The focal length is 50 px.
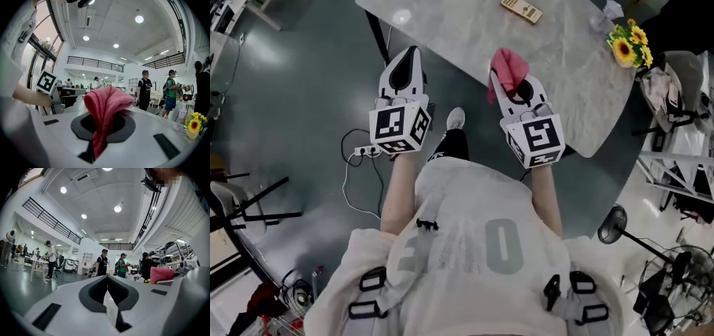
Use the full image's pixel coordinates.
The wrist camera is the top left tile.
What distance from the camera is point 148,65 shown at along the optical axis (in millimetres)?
3959

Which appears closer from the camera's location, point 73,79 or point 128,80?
point 128,80

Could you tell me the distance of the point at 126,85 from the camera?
443.5 centimetres

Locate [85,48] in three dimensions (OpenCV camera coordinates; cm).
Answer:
(-208.3, -365.8, 454.8)

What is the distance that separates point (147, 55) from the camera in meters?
4.59

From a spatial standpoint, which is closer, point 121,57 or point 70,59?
point 70,59

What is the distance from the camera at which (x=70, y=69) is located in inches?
161.06

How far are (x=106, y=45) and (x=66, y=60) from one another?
417.8cm

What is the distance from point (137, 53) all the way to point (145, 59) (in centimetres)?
129.3

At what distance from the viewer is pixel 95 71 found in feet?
15.29

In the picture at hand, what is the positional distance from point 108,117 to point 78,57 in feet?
18.13

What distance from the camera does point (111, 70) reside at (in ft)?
16.52

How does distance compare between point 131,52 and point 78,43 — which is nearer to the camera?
point 78,43

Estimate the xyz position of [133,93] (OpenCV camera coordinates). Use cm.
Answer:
(224.5, 91.2, 348.4)

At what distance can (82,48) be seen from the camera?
4477mm

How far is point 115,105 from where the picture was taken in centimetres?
6.6

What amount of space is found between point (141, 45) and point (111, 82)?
17.864 ft

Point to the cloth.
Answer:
(106, 106)
